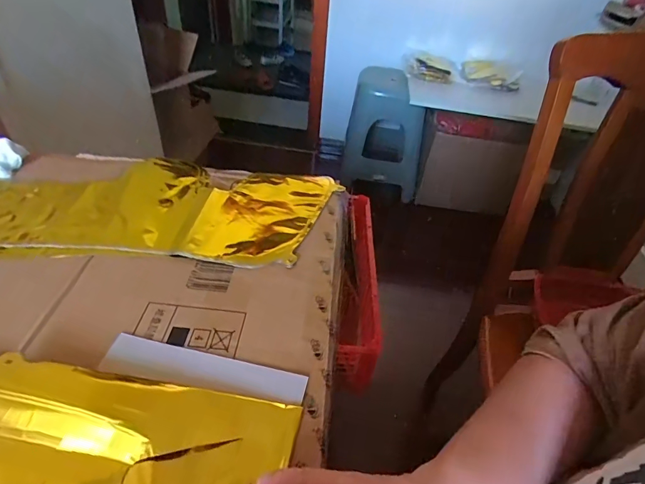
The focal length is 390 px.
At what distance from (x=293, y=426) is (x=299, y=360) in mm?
60

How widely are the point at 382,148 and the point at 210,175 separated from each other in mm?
1693

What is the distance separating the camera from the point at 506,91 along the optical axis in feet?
6.38

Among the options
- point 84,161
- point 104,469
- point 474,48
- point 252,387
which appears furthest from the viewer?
point 474,48

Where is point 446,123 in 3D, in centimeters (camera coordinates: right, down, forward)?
(58.7, -56.2, 180.6)

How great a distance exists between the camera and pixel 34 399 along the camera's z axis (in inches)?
11.23

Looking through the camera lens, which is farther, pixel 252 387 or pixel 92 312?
pixel 92 312

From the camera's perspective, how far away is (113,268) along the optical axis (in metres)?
0.40

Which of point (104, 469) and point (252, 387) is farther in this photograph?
point (252, 387)

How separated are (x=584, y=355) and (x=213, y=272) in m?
0.34

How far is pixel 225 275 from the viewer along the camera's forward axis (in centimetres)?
41.0

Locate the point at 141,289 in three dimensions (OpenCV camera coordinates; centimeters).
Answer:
(-17.2, 4.5, 38.4)

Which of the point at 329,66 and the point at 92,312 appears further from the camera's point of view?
the point at 329,66

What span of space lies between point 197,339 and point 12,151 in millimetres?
383

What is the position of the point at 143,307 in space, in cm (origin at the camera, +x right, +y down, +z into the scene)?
(-16.4, 6.0, 36.9)

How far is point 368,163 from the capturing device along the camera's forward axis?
225.4 cm

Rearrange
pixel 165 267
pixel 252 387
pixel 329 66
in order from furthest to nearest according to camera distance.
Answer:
pixel 329 66 > pixel 165 267 > pixel 252 387

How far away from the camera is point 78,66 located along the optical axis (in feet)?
2.60

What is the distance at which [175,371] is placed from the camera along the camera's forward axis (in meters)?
0.32

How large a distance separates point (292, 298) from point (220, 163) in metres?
2.14

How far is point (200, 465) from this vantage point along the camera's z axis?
0.888ft

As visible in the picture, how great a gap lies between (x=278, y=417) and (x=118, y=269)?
0.22 meters

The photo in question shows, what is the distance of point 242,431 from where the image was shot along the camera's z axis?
0.942ft
